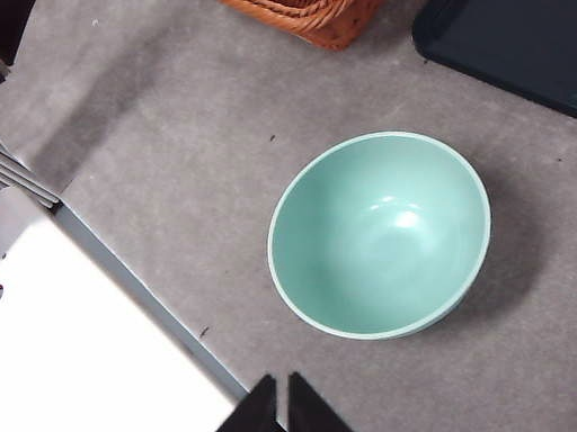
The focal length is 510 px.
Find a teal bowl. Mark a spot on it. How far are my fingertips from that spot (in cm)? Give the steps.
Where the fingertips would meet: pixel (283, 390), depth ≈ 12.3 cm
Teal bowl: pixel (379, 234), depth ≈ 32.7 cm
Ahead = object depth − fingertip depth = 32.7 − 12.3 = 20.4 cm
Right of the fingertips ≈ 6.3 cm
Down from the fingertips ≈ -5.2 cm
Total distance = √(ahead² + right² + down²) = √(20.4² + 6.3² + (-5.2)²) = 22.0 cm
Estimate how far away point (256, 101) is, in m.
0.411
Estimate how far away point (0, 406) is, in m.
0.415
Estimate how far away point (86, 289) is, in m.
0.420
